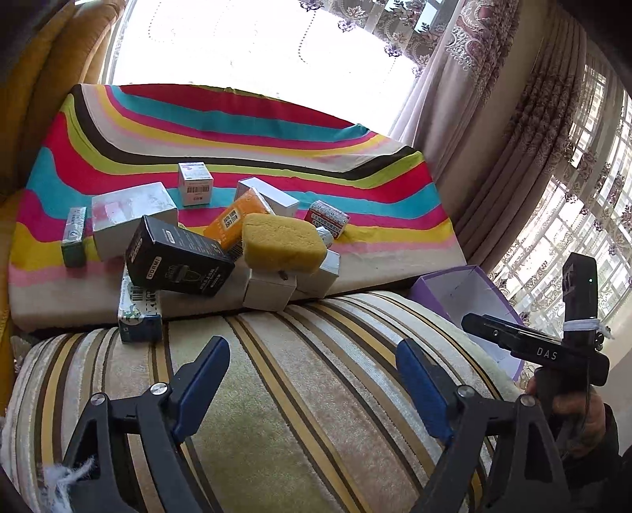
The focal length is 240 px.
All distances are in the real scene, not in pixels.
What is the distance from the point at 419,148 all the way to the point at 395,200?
207mm

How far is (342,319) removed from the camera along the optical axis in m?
0.210

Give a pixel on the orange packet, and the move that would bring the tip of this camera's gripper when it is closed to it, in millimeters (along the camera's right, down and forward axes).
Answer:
(233, 223), offset (-73, -81, 86)

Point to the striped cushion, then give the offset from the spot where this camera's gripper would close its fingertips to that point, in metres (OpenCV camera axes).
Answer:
[300, 414], offset (-0.006, 0.042, -0.014)

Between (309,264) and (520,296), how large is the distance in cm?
122.4

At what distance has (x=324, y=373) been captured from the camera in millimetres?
145

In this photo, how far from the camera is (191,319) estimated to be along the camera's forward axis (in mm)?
190

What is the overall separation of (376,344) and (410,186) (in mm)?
532

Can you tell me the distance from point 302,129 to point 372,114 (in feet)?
0.991

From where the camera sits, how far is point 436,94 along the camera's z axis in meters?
0.494

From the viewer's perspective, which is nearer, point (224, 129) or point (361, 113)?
point (224, 129)

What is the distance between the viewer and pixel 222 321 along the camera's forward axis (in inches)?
7.53

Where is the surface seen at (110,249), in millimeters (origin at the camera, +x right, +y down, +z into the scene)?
(-179, -21, 162)

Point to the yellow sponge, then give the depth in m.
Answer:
[283,243], 0.177 m

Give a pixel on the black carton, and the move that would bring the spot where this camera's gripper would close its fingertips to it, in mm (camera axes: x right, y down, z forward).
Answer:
(178,257), offset (-90, -46, 17)

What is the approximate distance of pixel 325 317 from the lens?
211mm

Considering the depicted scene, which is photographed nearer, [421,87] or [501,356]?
[501,356]

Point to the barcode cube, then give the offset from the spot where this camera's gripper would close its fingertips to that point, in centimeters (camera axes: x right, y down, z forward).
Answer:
(194, 184), offset (-14.7, -14.7, 13.8)

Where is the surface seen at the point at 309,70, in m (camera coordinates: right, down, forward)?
(-0.006, -0.613, 0.550)

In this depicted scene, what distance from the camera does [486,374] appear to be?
0.171 m

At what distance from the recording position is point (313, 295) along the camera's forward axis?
9.83 inches

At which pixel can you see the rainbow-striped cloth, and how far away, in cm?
(253, 130), 58.0 cm

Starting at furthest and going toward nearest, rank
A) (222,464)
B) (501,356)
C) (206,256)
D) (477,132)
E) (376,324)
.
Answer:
(477,132), (501,356), (376,324), (206,256), (222,464)
